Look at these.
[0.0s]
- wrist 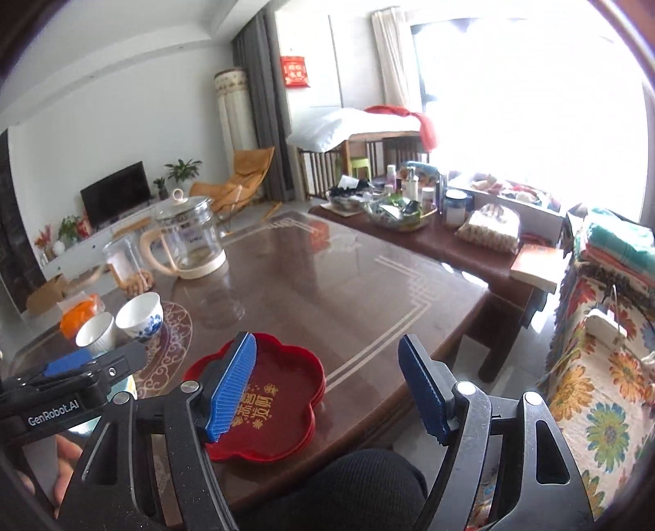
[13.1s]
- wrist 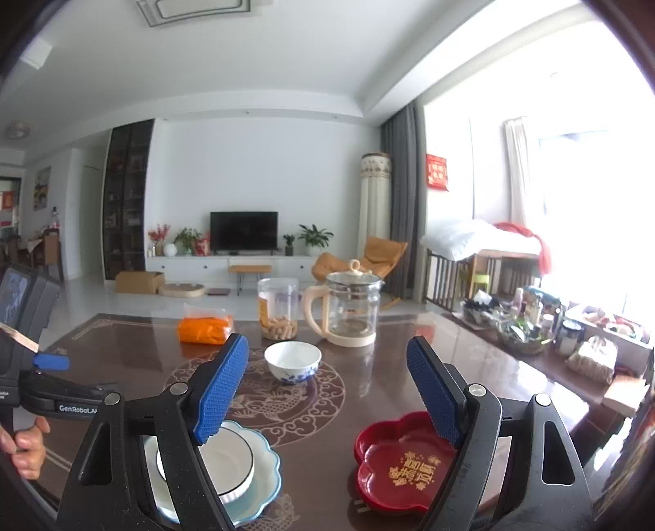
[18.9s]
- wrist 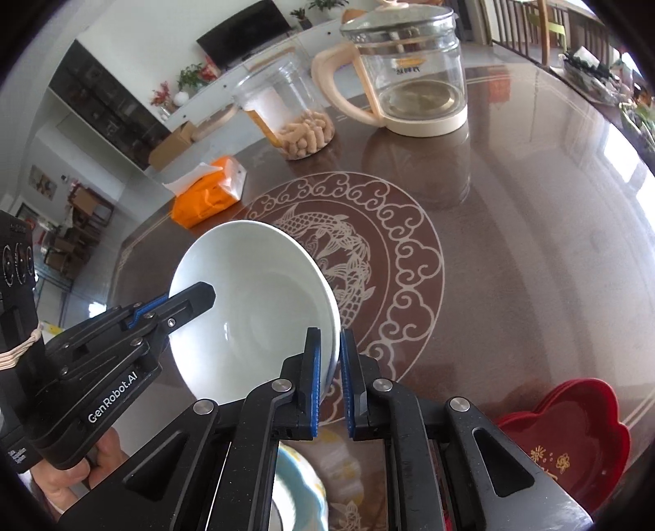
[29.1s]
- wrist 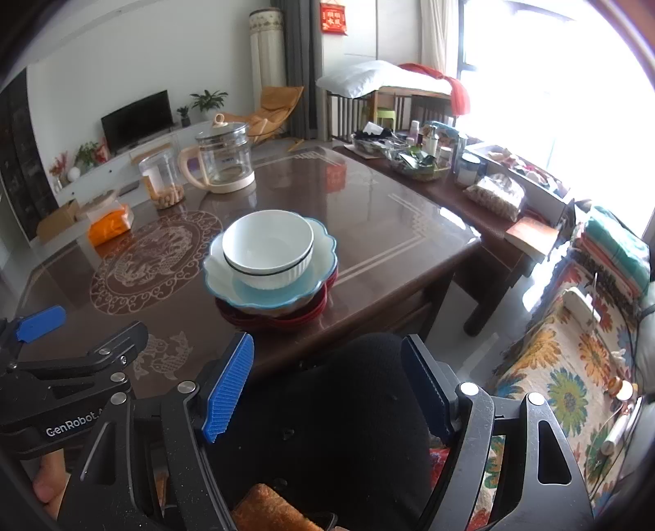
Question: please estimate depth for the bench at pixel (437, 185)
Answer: About 0.80 meters.

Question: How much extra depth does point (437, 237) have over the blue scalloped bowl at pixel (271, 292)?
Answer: About 0.20 meters.

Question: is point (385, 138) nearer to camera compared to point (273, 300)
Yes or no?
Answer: No.

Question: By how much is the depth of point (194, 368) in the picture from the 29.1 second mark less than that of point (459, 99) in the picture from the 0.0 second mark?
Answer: 1.88 meters.

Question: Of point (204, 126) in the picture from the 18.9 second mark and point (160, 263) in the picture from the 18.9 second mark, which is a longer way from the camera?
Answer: Point (204, 126) in the picture from the 18.9 second mark.

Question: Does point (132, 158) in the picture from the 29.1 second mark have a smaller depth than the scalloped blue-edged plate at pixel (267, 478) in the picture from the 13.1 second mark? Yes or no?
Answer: No.

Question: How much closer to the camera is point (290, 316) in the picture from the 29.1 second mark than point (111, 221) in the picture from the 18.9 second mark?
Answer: 2.62 meters.

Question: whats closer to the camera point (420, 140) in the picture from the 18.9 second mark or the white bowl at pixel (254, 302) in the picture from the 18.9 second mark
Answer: The white bowl at pixel (254, 302) in the picture from the 18.9 second mark.

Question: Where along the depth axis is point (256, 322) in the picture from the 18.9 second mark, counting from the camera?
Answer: About 0.17 meters.

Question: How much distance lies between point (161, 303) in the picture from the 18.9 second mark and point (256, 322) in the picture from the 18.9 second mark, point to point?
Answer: About 0.07 meters.

